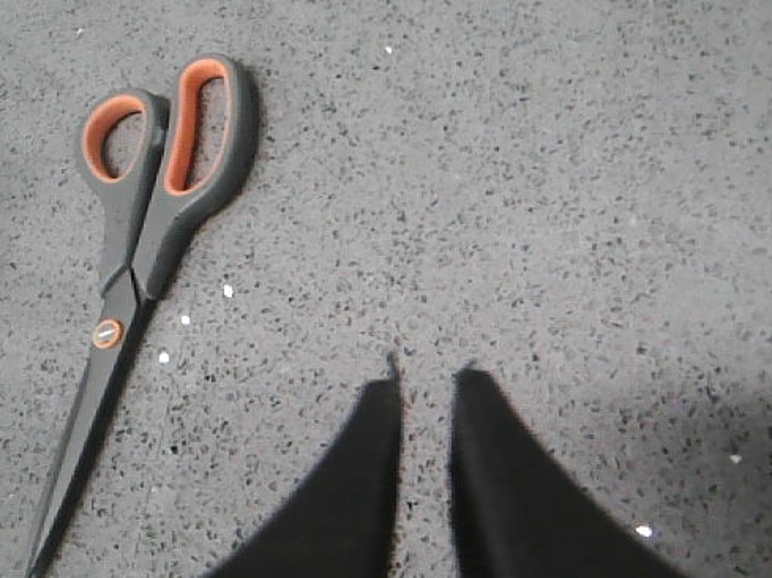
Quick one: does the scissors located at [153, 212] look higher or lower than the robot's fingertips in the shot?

higher

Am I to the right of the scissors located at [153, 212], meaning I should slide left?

yes

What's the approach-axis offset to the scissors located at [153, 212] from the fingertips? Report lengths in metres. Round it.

0.17 metres

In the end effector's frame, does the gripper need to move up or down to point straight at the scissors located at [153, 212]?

down

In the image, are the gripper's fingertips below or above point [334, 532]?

above

